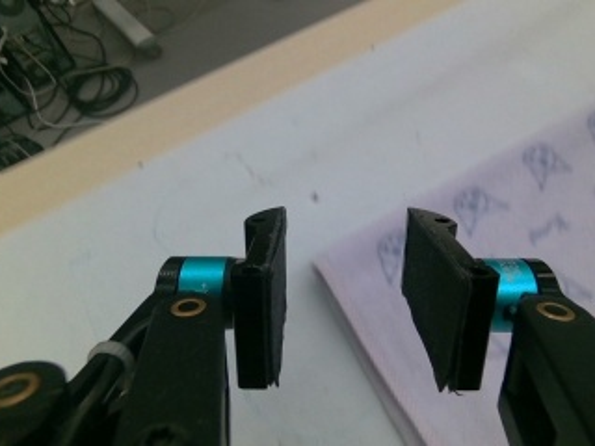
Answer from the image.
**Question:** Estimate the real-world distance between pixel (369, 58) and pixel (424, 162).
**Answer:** Around 11.0 centimeters.

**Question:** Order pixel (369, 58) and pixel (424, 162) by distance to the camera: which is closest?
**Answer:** Pixel (424, 162).

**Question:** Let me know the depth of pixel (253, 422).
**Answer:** Around 18.8 centimeters.

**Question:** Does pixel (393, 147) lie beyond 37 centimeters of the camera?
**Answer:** No.

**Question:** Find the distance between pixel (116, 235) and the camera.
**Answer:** Around 25.0 centimeters.

